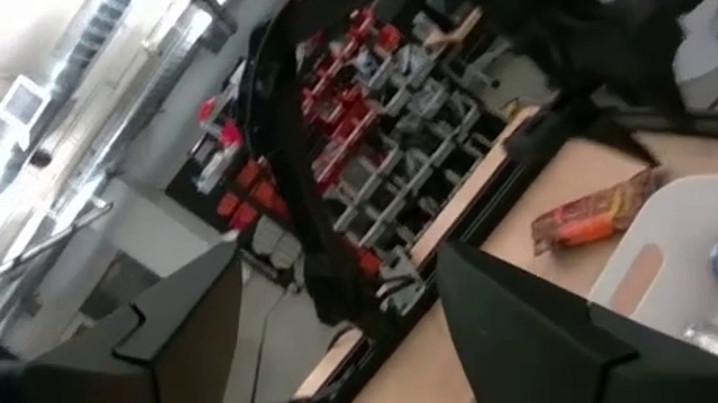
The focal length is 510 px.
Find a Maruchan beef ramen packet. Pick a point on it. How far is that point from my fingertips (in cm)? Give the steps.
Where the fingertips would meet: at (339, 259), depth ~ 10.9 cm
Maruchan beef ramen packet: at (590, 217), depth ~ 46.7 cm
Forward = object depth - fingertip depth = 46.7 - 10.9 = 35.8 cm
Right of the fingertips ~ 27.0 cm
Down from the fingertips ~ 2.3 cm
Straight-line distance = sqrt(forward**2 + right**2 + down**2) = sqrt(35.8**2 + 27.0**2 + 2.3**2) = 44.9 cm
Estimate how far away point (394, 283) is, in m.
0.722
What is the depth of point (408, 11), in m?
2.269
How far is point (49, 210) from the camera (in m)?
4.523
